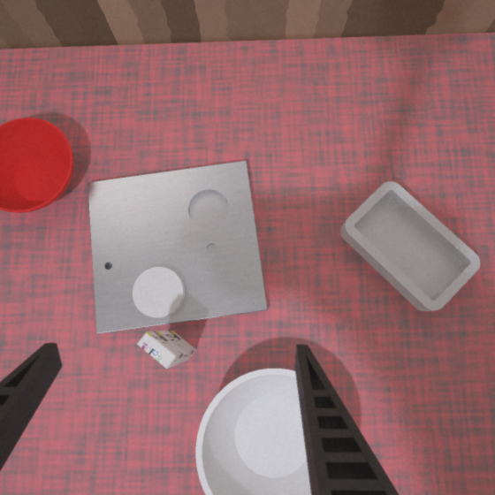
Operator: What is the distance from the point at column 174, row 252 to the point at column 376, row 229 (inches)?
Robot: Around 7.4 in
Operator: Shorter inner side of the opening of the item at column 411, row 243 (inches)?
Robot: Around 2.0 in
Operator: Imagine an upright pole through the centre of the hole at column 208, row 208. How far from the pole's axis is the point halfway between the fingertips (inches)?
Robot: Around 4.8 in
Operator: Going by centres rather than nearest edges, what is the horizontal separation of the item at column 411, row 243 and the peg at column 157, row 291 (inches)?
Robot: Around 9.0 in
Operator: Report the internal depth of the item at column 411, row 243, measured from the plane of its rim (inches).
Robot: Around 0.5 in
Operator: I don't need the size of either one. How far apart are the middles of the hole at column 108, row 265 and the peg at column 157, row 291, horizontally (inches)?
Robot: Around 2.2 in
